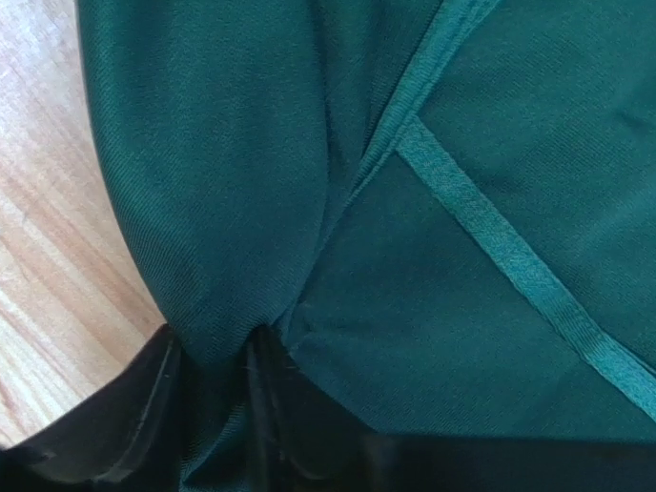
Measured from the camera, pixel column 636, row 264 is 6.8 inches away.
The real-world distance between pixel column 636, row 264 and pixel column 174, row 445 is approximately 5.0 inches.
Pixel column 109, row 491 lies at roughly 1.8 inches from the camera.
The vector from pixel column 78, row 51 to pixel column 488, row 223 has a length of 4.1 inches.
